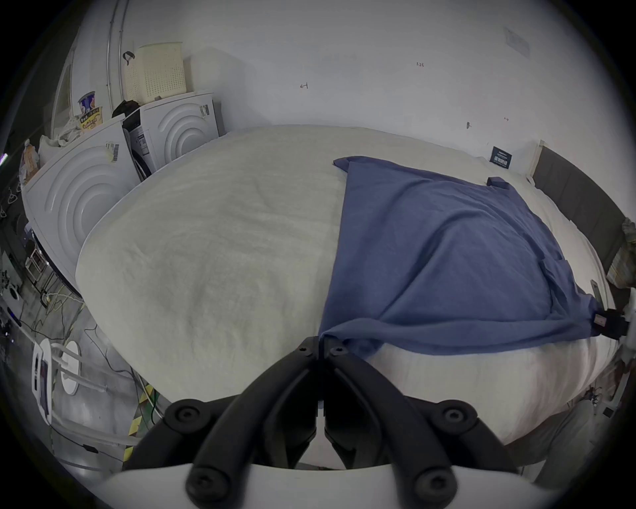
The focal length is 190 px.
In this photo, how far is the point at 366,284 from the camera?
18.4cm

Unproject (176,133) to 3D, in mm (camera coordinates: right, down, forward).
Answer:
(-761, -649, 679)

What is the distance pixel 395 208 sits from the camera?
0.270 metres

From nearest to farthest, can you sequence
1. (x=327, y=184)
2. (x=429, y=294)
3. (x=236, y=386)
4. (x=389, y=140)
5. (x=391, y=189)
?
1. (x=236, y=386)
2. (x=429, y=294)
3. (x=391, y=189)
4. (x=327, y=184)
5. (x=389, y=140)

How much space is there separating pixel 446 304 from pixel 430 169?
429 millimetres

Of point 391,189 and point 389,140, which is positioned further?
point 389,140

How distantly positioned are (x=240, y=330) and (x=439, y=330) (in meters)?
0.185

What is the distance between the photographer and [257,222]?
266mm

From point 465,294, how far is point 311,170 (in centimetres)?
36.5

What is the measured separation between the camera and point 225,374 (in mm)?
132

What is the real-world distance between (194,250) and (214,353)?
0.154 m

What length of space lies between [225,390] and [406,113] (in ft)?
4.163

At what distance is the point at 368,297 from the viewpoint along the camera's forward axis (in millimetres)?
174

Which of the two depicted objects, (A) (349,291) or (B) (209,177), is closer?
(A) (349,291)

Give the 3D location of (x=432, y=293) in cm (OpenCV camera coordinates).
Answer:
(11.7, 3.9, 17.0)

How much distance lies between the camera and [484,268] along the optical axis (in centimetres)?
19.2

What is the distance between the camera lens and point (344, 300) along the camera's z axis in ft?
0.561

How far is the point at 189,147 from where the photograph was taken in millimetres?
814

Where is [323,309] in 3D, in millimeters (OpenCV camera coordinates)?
(5, 52, 176)

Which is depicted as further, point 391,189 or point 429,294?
point 391,189

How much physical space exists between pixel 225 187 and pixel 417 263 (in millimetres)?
379

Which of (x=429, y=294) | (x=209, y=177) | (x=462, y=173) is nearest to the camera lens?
(x=429, y=294)

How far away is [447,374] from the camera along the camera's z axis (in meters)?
0.125
